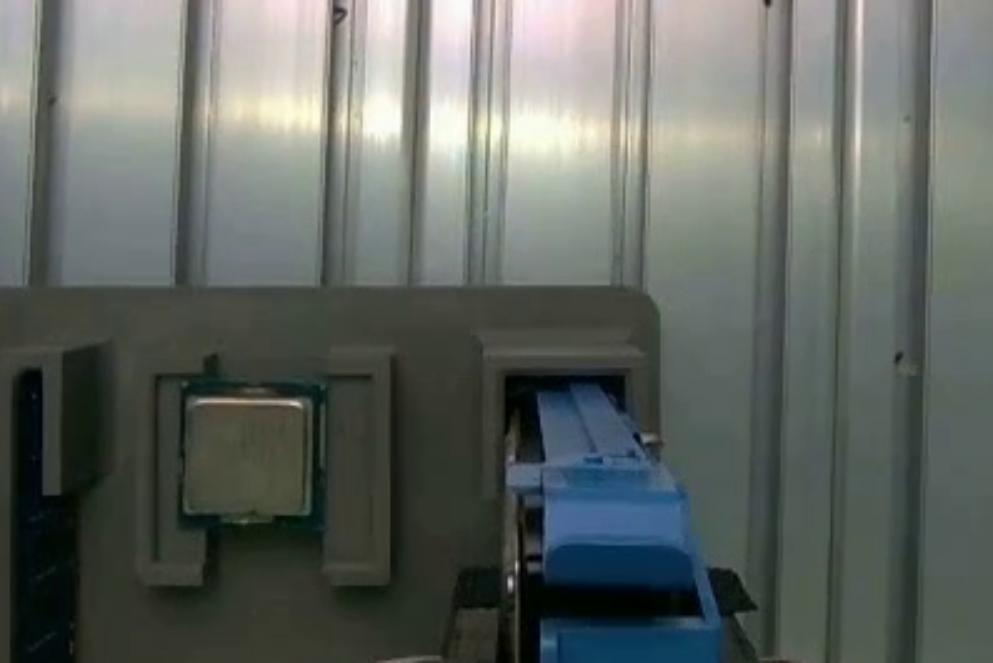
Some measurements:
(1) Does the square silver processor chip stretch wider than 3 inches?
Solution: no
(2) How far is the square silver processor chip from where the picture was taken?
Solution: 9.8 inches
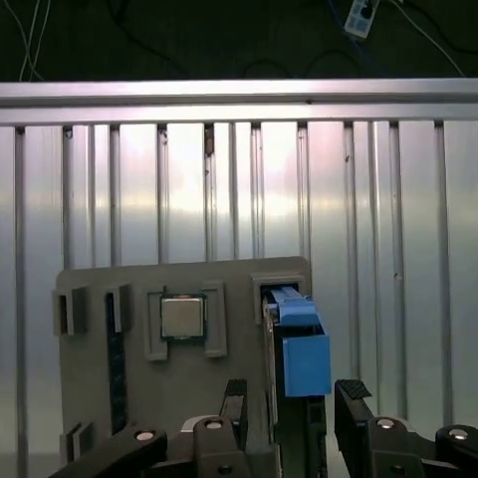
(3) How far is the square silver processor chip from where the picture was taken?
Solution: 12.2 inches
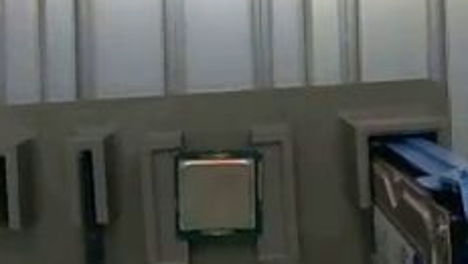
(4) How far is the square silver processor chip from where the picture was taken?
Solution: 13.4 inches
